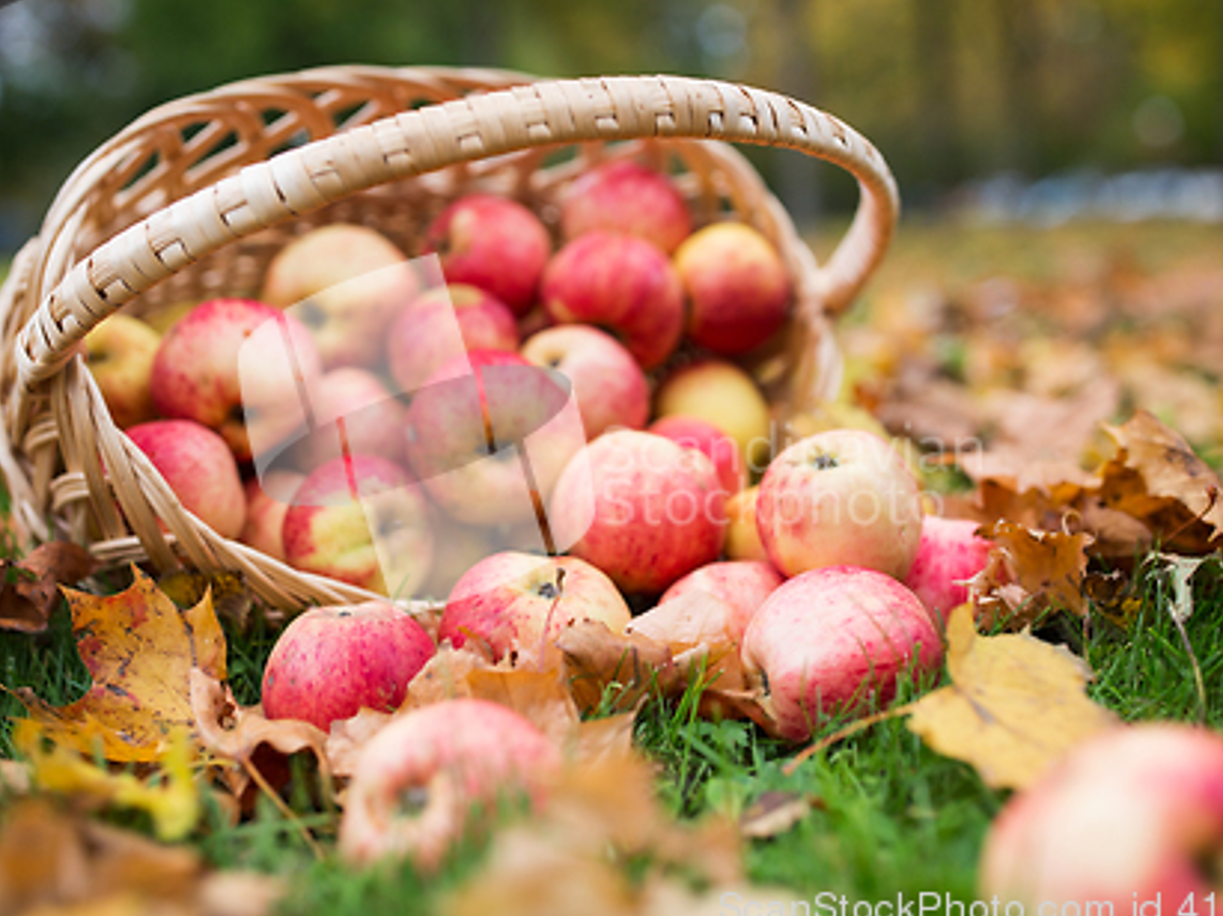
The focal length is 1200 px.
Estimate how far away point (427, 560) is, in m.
0.608
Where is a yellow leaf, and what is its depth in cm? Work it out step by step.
Pixel: (1007, 703)
Endpoints: (917, 700), (1117, 724)
Apparent size = sqrt((1117 - 917)^2 + (724 - 700)^2) = 201 px
Real size: about 6.6 cm
Depth = focal length * real size / apparent size = 1200 * 6.6 / 201 = 39.4 cm
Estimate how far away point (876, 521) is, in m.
0.523
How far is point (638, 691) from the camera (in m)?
0.469
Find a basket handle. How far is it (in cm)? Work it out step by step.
Pixel: (444, 150)
Endpoints: (28, 322), (855, 132)
Apparent size = sqrt((855 - 28)^2 + (322 - 132)^2) = 849 px
Real size: about 34.9 cm
Depth = focal length * real size / apparent size = 1200 * 34.9 / 849 = 49.3 cm
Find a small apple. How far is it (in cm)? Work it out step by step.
Pixel: (441, 780)
Endpoints: (340, 834), (537, 730)
Apparent size = sqrt((537 - 340)^2 + (834 - 730)^2) = 223 px
Real size: about 6.9 cm
Depth = focal length * real size / apparent size = 1200 * 6.9 / 223 = 37.1 cm
